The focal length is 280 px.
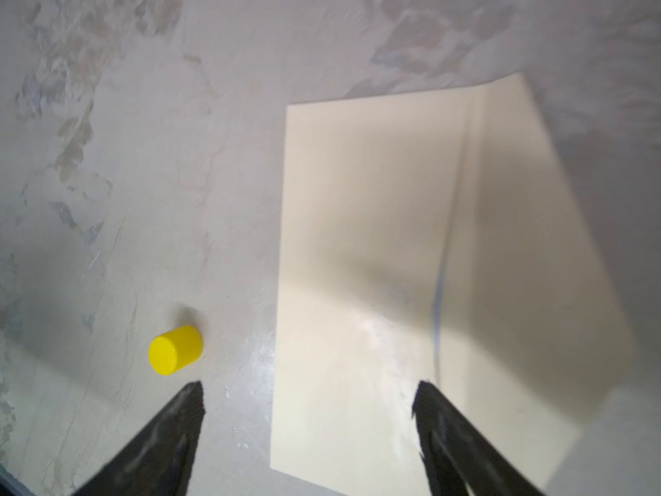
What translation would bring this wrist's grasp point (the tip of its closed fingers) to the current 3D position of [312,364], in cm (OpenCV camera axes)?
(-0.3, 1.8, 7.9)

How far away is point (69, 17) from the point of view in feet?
0.762

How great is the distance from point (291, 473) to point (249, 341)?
0.081 metres

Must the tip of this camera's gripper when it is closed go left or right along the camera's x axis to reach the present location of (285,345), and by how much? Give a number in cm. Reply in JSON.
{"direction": "left", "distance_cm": 2.1}

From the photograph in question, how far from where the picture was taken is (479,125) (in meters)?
0.150

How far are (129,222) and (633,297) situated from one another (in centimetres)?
31.0

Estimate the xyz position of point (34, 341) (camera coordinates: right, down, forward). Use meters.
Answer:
(-0.283, 0.084, 0.246)

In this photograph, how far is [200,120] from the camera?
0.195 m

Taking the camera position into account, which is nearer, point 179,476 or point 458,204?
point 179,476

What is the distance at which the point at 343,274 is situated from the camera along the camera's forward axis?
6.62 inches

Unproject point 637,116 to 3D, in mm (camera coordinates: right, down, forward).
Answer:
(136, -55, 135)

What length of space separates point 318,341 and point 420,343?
0.059 meters

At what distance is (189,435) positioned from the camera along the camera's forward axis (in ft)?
0.270

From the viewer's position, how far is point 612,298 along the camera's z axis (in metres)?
0.137

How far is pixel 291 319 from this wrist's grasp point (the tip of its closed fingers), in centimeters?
8.5

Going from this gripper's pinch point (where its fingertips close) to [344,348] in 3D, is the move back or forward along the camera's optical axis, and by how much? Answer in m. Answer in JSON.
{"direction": "forward", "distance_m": 0.074}

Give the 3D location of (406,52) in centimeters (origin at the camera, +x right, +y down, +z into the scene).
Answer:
(4.2, -10.3, 15.9)

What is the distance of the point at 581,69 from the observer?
14.0 cm

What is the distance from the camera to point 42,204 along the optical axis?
24.2 cm

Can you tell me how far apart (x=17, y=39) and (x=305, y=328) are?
0.390m

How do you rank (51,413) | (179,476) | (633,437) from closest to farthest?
(179,476), (633,437), (51,413)

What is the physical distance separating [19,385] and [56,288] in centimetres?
10.9

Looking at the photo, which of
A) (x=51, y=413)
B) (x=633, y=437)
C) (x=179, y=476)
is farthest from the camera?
(x=51, y=413)

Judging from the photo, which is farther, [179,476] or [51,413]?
[51,413]

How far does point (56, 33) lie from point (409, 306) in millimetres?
376

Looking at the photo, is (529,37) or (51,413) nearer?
(529,37)

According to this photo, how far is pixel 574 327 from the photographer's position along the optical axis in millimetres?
141
